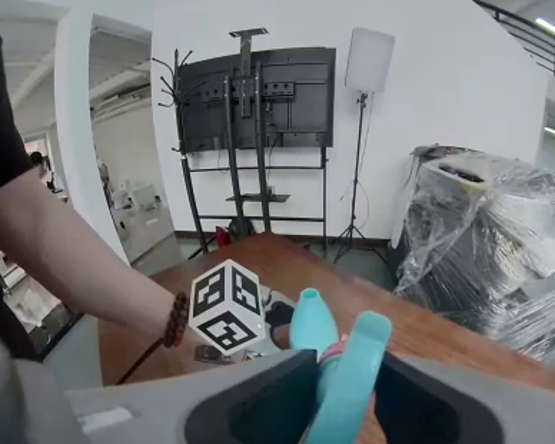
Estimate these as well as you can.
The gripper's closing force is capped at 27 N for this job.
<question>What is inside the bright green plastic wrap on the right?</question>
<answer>The wrap is clear, not green</answer>
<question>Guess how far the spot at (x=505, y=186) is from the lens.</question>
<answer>274 millimeters.</answer>
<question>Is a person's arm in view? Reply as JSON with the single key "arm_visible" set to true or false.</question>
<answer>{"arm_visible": true}</answer>
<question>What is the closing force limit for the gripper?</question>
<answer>The closing force limit is 27 N.</answer>
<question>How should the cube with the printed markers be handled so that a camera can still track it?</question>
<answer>Keep its marker faces uncovered</answer>
